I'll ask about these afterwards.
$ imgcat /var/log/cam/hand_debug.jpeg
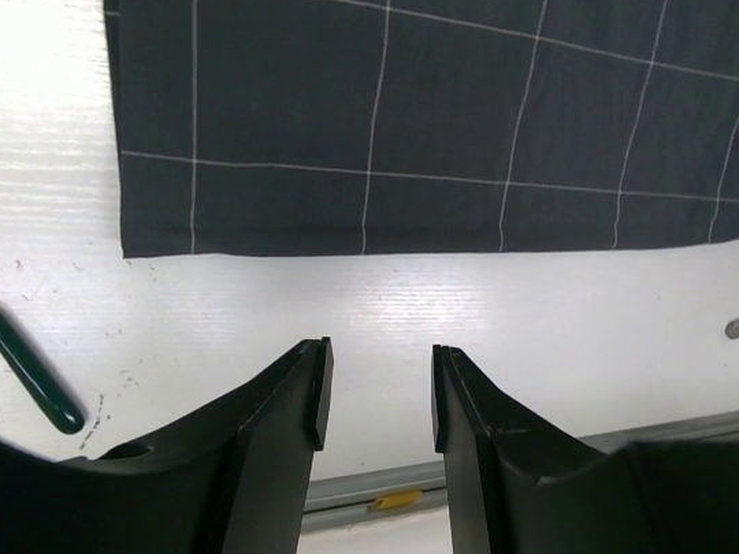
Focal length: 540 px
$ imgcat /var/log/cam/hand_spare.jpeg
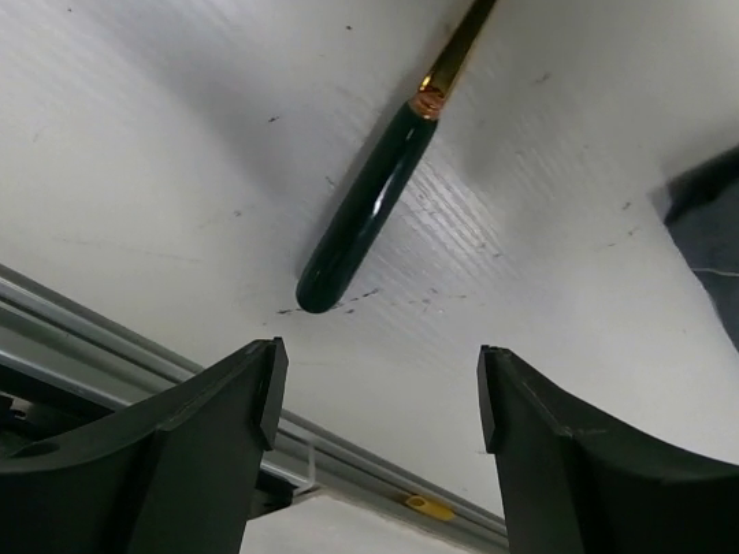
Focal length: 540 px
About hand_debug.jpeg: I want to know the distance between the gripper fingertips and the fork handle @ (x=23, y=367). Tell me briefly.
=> Distance from the fingertips to the fork handle @ (x=23, y=367): 24.2cm.
